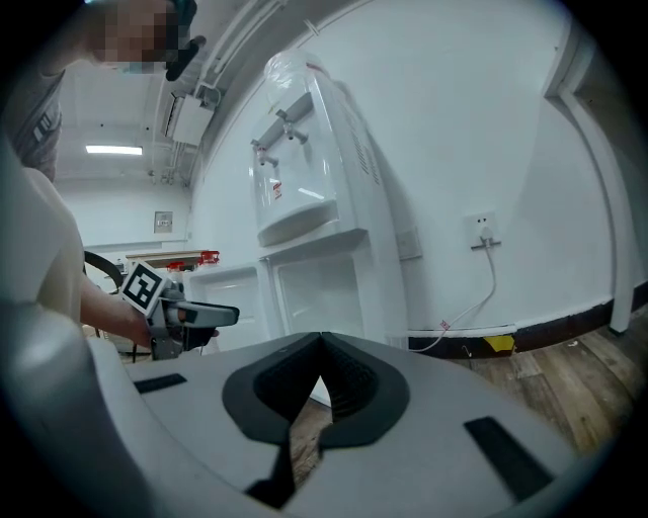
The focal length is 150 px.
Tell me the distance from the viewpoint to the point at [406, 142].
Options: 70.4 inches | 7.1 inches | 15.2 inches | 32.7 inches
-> 15.2 inches
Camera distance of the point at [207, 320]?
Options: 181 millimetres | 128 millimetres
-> 181 millimetres
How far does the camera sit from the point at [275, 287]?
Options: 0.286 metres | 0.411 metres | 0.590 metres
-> 0.411 metres
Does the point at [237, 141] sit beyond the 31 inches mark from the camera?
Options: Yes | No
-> Yes
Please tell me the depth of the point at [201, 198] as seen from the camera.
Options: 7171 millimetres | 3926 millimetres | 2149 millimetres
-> 2149 millimetres
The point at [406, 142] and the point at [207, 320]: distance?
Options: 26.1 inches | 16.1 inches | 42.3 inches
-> 26.1 inches
